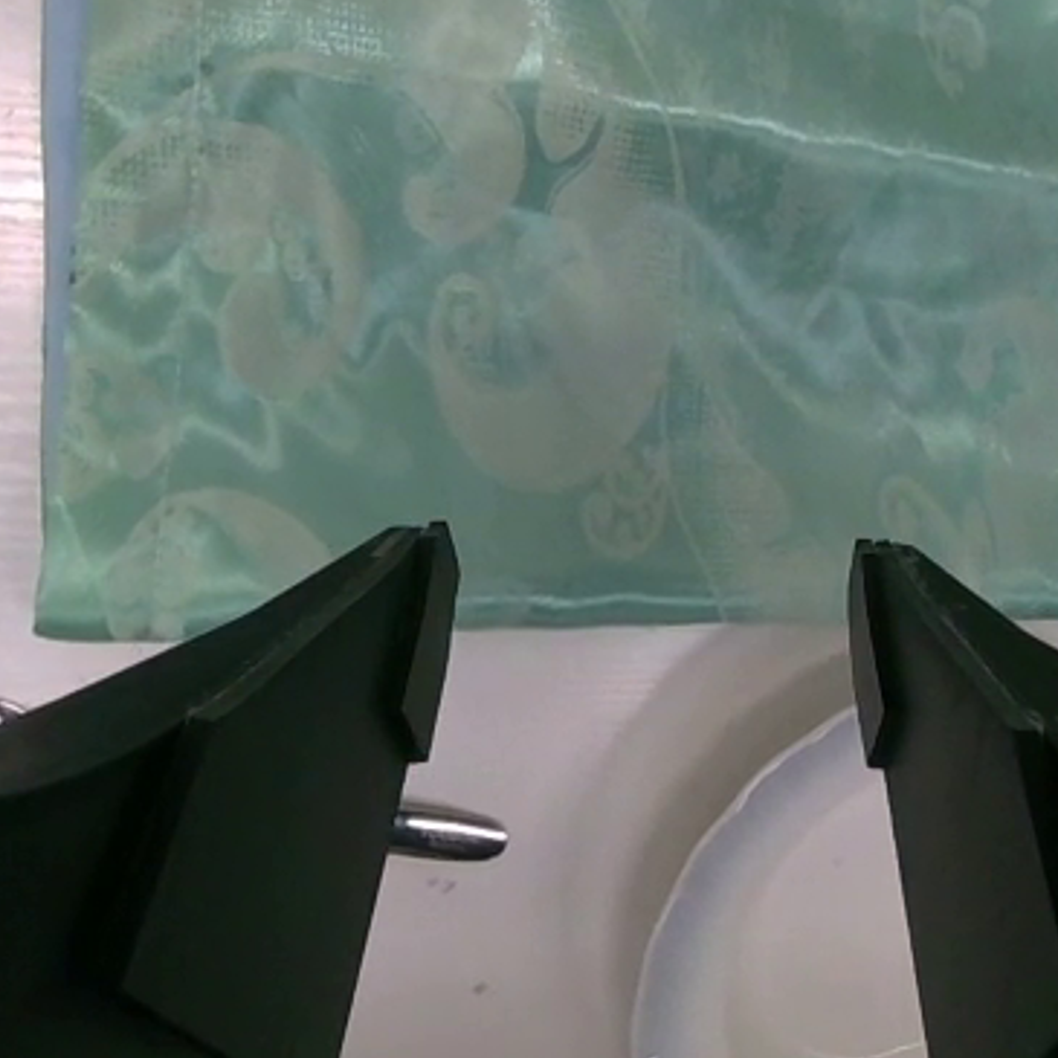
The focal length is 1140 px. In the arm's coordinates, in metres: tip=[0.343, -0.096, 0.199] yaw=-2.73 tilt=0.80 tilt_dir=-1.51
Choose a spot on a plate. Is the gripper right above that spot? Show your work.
Plate: pixel (778, 1010)
Where the gripper would land: (453, 405)
Gap right in the image ≈ 0.109 m
Gap up in the image ≈ -0.219 m
Image right, in the arm's axes = (cos(yaw), sin(yaw)) = (cos(-2.73), sin(-2.73)) = (-0.916, -0.400)
Image up, in the arm's axes = (-sin(yaw), cos(yaw)) = (0.400, -0.916)
Move = gap right × image right + gap up × image up = 0.109 × (-0.916, -0.400) + (-0.219) × (0.400, -0.916) = (-0.187, 0.157) m
Goal = tip + move = (0.343, -0.096) + (-0.187, 0.157) = (0.156, 0.061) m
Length of the move = √((-0.187)² + 0.157²) = 0.244 m
Lined up (within 0.02 m)? 0.244 ≥ 0.02, so no
